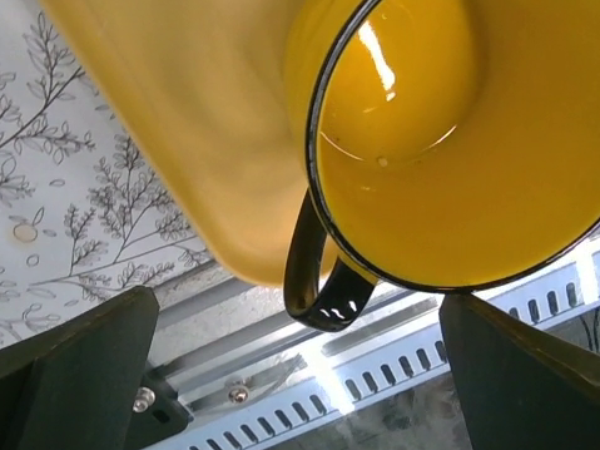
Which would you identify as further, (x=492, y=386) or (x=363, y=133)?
(x=363, y=133)

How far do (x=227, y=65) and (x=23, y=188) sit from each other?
9.5 centimetres

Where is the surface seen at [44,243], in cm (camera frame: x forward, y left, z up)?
(20.7, 10.8, -0.8)

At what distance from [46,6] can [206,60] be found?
2.03 inches

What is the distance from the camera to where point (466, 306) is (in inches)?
5.02

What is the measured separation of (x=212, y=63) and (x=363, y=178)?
0.227 feet

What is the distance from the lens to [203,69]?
17.8cm

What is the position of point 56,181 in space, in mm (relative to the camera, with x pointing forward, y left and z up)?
(194, 96, 17)

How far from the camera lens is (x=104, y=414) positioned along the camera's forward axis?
4.43 inches

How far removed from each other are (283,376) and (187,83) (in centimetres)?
16.0

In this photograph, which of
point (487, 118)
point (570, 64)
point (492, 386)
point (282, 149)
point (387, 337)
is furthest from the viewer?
point (387, 337)

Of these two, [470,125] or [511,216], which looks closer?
[511,216]

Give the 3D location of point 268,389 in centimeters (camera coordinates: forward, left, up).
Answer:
(26.5, 1.7, -9.0)

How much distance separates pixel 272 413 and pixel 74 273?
0.133m

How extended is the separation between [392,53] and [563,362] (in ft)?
0.405

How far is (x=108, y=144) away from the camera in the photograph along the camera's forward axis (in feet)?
0.625

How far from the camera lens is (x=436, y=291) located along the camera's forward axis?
132mm

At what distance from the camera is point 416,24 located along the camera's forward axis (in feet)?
0.558

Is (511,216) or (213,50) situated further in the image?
(213,50)

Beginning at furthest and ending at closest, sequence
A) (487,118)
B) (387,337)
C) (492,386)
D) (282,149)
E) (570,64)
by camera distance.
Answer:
(387,337), (282,149), (487,118), (570,64), (492,386)

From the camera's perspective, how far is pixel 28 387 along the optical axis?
0.083m

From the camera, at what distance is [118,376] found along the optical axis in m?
0.121

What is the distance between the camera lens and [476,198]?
15.8cm
